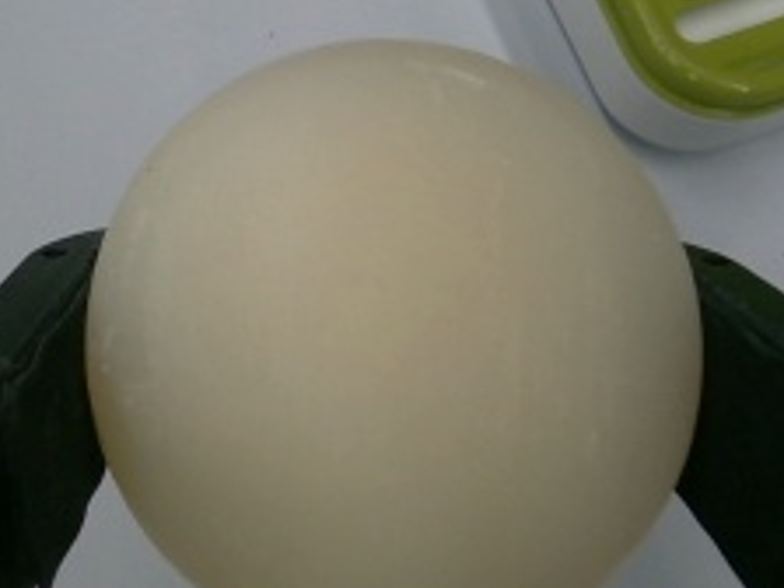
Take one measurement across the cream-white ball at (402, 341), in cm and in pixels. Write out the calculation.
Physical span ≈ 6.3 cm
Opposite edges: (89, 341), (698, 341)
Apparent span = 698 - 89 = 609 px
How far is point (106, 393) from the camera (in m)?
0.079
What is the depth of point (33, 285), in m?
0.082
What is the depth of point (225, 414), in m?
0.073
